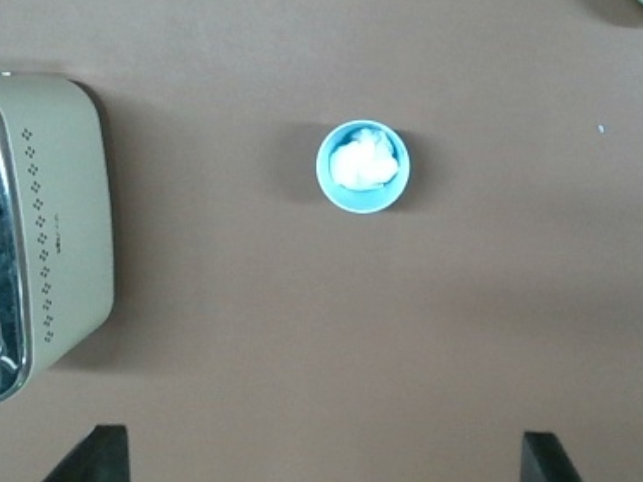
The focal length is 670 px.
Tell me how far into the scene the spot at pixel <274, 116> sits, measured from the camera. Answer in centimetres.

I'd say 62.8 cm.

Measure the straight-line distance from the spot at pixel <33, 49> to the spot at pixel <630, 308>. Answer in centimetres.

That's roughly 62.1 cm.

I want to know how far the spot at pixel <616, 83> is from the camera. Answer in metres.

It's about 0.586 m away.

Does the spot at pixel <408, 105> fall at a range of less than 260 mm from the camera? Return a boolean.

False

